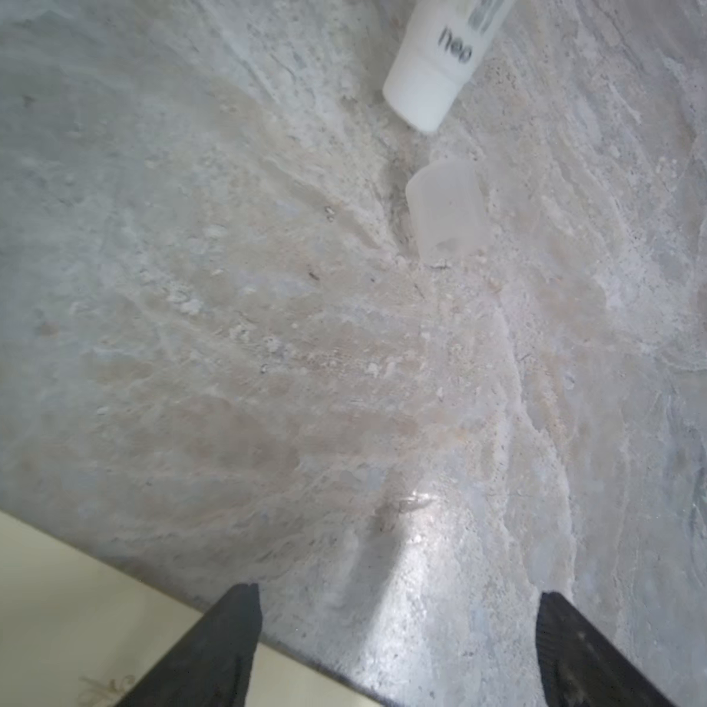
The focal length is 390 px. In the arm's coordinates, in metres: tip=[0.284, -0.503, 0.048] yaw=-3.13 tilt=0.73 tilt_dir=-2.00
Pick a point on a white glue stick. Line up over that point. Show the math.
White glue stick: at (451, 27)
Going straight down, the gripper lands at: (353, 565)
Gap right in the image ≈ 0.019 m
Gap up in the image ≈ 0.159 m
Image right, in the arm's axes = (cos(yaw), sin(yaw)) = (cos(-3.13), sin(-3.13)) = (-1.000, -0.012)
Image up, in the arm's axes = (-sin(yaw), cos(yaw)) = (0.012, -1.000)
Move = gap right × image right + gap up × image up = 0.019 × (-1.000, -0.012) + 0.159 × (0.012, -1.000) = (-0.017, -0.159) m
New position = tip + move = (0.284, -0.503) + (-0.017, -0.159) = (0.267, -0.662) m
Distance to move = √((-0.017)² + (-0.159)²) = 0.160 m
Lined up already (within 0.02 m)? 0.160 ≥ 0.02, so no
